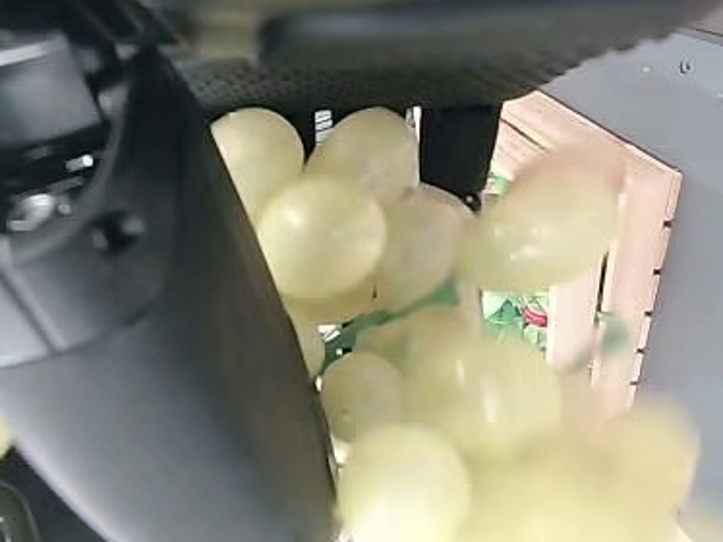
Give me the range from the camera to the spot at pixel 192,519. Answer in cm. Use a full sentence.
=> From where the picture was taken, the spot at pixel 192,519 is about 6.6 cm away.
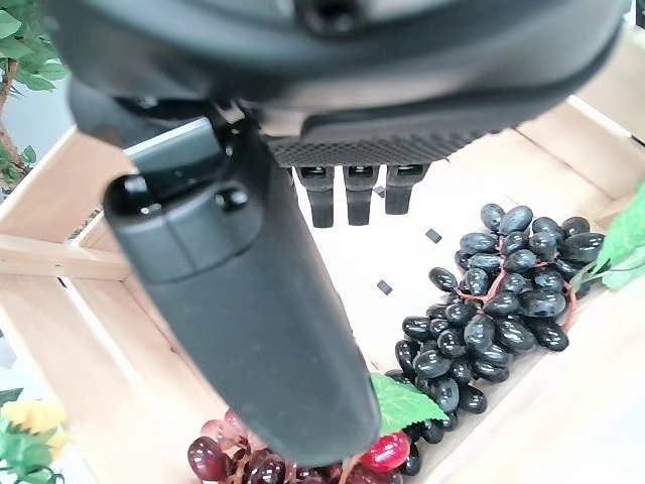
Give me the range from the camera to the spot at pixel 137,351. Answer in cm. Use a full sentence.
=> From where the picture was taken, the spot at pixel 137,351 is about 27.2 cm away.
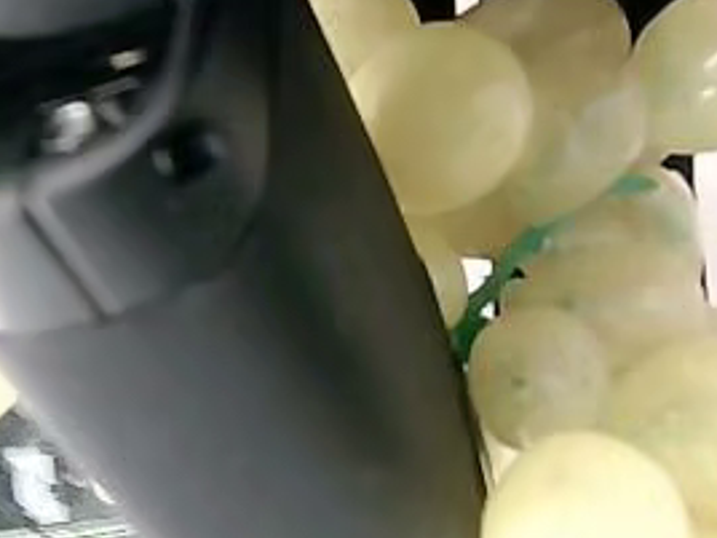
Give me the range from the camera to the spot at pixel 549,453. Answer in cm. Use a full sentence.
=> From where the picture was taken, the spot at pixel 549,453 is about 8.6 cm away.
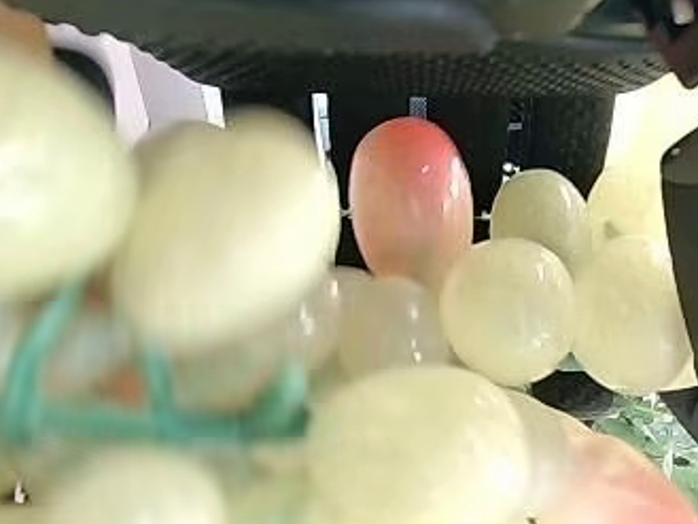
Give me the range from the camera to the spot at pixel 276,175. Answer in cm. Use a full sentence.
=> From where the picture was taken, the spot at pixel 276,175 is about 7.6 cm away.
